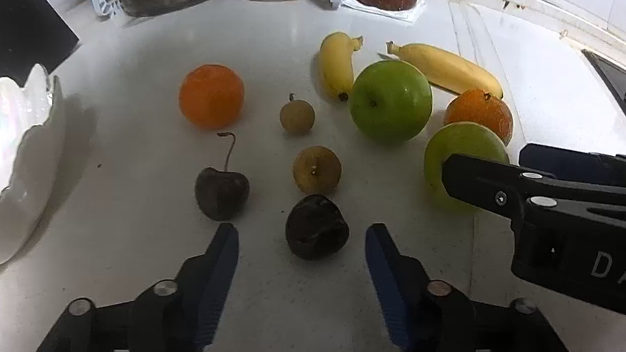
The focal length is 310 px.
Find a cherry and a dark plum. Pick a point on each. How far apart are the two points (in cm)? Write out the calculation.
Cherry: at (221, 192), depth ≈ 14.7 cm
Dark plum: at (317, 226), depth ≈ 13.3 cm
Offset in the image plane ≈ 4.8 cm
Depth offset = 14.7 - 13.3 = 1.4 cm
Straight-line distance = sqrt(offset in the image plane^2 + depth offset^2) = sqrt(4.8^2 + 1.4^2) = 5.0 cm
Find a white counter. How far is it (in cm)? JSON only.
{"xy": [145, 53], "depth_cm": 30.6}
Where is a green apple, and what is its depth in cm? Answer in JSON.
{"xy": [391, 100], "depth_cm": 16.4}
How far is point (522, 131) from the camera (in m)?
0.200
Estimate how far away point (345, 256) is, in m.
0.143
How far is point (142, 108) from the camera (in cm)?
23.2
